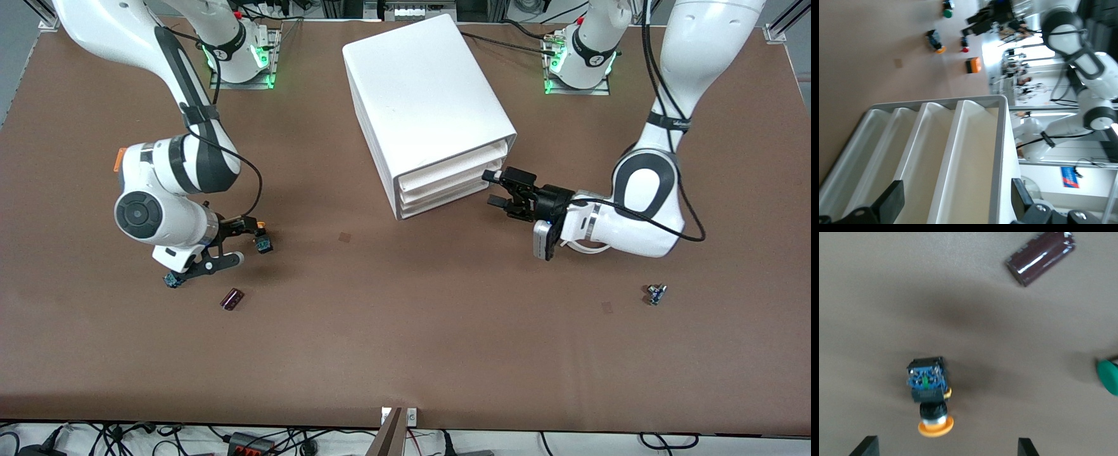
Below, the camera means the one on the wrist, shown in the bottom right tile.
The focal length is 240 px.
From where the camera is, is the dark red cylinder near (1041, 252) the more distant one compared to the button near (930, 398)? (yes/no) No
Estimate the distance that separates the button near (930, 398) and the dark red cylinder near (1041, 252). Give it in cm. About 16.8 cm
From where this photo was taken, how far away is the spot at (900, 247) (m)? About 0.221 m
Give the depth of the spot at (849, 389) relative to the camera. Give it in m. About 0.265 m
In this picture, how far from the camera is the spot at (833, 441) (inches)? About 11.3 in
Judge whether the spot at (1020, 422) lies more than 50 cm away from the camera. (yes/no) No
